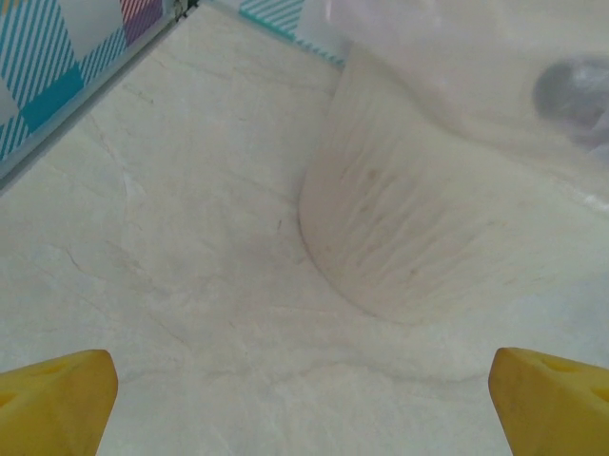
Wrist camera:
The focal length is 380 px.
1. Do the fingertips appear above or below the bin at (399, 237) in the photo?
Below
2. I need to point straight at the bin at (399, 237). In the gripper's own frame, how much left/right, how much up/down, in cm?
Right 6.2 cm, down 3.5 cm
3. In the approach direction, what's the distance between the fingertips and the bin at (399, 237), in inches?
Approximately 5.5 in
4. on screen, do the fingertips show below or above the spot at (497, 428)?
Above
